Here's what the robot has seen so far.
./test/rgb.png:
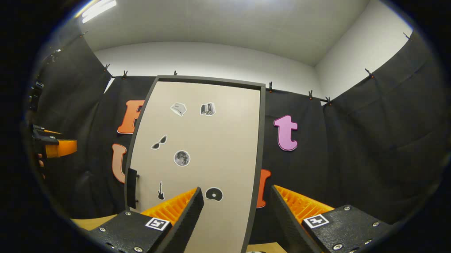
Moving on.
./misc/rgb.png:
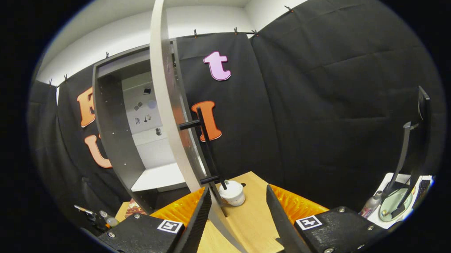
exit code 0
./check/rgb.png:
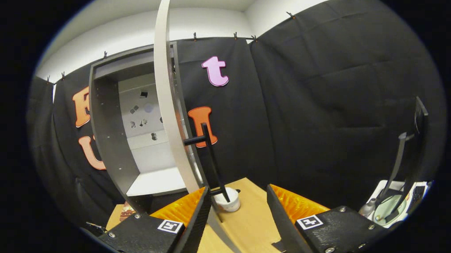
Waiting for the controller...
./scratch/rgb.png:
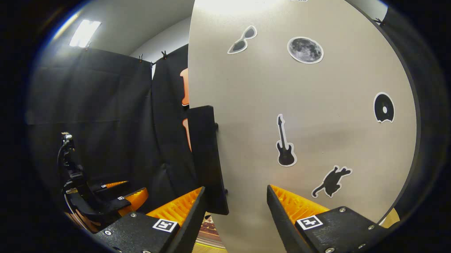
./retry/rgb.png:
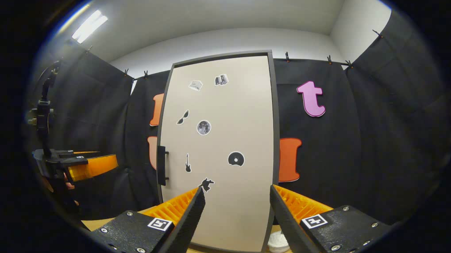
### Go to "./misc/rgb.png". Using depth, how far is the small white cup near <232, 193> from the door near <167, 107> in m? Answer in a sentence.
The actual distance between the small white cup near <232, 193> and the door near <167, 107> is close to 0.58 m.

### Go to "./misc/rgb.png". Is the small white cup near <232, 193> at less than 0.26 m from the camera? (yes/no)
no

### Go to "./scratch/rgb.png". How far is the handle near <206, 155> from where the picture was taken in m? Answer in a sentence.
The camera depth at the handle near <206, 155> is 0.13 m.

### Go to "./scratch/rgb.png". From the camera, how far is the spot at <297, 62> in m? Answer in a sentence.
The spot at <297, 62> is at a depth of 0.11 m.

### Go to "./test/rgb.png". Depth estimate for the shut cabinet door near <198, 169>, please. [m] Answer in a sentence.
The camera sees the shut cabinet door near <198, 169> at a depth of 0.35 m.

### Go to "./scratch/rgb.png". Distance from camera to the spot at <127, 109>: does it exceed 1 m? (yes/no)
no

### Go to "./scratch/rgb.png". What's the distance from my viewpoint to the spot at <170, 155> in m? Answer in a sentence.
The range from the camera to the spot at <170, 155> is 0.73 m.

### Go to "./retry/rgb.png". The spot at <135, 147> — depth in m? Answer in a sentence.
The spot at <135, 147> appears at a camera distance of 0.83 m.

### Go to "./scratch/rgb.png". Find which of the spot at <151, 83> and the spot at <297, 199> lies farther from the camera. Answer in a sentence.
Of the spot at <151, 83> and the spot at <297, 199>, the one with the larger depth is the spot at <151, 83>.

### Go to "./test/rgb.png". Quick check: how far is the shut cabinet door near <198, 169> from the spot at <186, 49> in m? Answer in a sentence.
The vector from the shut cabinet door near <198, 169> to the spot at <186, 49> has a length of 1.86 m.

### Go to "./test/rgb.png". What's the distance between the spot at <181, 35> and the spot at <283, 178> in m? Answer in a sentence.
The 3D distance between the spot at <181, 35> and the spot at <283, 178> comes to 2.31 m.

